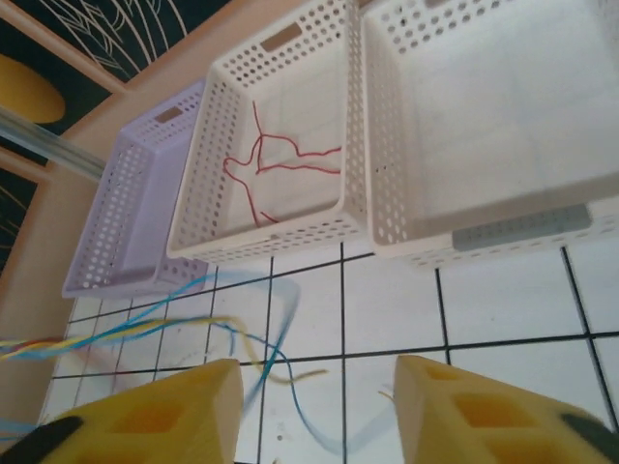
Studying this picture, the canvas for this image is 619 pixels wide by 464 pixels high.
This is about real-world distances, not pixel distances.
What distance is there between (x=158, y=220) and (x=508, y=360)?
22.73 inches

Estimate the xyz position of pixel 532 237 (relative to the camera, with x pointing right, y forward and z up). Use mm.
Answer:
(145, 246, -1)

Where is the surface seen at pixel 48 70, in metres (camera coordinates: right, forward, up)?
(-0.473, 0.687, 0.302)

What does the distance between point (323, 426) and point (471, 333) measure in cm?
16.1

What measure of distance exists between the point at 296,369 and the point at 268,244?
0.137 m

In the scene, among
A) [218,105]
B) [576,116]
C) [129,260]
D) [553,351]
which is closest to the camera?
[553,351]

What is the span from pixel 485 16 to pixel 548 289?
0.974 feet

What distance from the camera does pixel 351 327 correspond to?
377 mm

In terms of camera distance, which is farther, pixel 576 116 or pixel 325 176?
pixel 325 176

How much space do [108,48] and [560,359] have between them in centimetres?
76.3

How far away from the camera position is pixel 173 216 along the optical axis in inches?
19.27

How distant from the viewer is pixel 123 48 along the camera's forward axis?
64.7 centimetres

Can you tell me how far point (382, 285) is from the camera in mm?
374

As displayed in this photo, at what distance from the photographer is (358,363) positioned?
1.174 ft

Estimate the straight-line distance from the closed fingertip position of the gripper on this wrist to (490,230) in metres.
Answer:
0.201

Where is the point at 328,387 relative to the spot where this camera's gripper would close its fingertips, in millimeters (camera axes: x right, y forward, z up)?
(16, 274, -111)

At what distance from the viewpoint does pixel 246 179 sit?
564 millimetres

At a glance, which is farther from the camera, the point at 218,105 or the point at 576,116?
the point at 218,105

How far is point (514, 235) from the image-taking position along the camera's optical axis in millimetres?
246

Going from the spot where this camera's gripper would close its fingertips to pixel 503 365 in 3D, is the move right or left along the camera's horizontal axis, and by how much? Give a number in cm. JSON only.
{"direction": "right", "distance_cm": 14.6}

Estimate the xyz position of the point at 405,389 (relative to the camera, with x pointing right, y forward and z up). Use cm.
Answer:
(2.1, 8.1, -3.3)

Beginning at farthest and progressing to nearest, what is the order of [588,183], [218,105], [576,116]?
[218,105] → [576,116] → [588,183]

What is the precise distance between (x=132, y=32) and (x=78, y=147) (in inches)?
14.87

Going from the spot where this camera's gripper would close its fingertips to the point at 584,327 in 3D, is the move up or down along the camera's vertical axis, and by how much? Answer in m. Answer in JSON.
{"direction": "down", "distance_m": 0.031}

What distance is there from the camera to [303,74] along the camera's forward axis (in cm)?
57.8

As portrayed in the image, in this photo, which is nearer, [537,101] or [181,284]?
[537,101]

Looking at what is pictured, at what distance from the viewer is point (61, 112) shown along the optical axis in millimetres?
782
